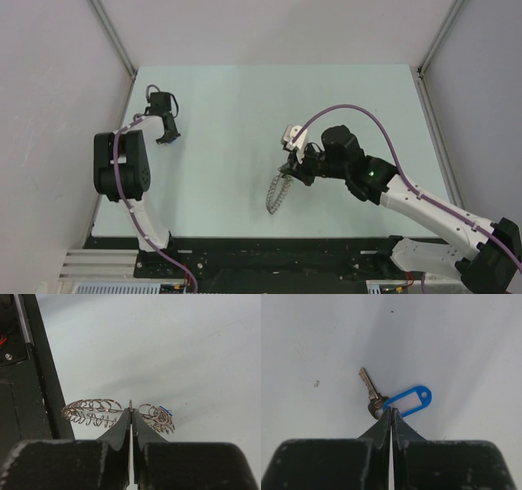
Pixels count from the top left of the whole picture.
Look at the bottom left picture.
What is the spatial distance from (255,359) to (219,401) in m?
0.14

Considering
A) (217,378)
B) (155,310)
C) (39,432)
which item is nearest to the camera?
(39,432)

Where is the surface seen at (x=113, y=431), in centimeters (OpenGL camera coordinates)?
(-1.0, -2.2, -9.2)

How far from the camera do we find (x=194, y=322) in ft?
1.34

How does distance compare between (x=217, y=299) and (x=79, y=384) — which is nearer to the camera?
(x=79, y=384)

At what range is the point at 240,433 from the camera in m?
0.34

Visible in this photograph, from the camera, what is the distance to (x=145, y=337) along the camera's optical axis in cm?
39.4

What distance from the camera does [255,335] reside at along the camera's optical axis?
400mm

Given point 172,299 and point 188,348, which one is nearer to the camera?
point 188,348

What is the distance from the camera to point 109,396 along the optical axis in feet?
1.17

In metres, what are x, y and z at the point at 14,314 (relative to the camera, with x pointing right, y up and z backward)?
(-0.280, 0.186, -0.394)

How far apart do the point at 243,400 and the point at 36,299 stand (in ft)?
1.84

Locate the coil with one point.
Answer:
[91,411]

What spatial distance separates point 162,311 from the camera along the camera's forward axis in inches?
16.27

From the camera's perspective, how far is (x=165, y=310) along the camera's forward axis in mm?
414

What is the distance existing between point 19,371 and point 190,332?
411 millimetres

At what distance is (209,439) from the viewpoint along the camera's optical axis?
335 mm

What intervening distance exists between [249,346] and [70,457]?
1.601 ft
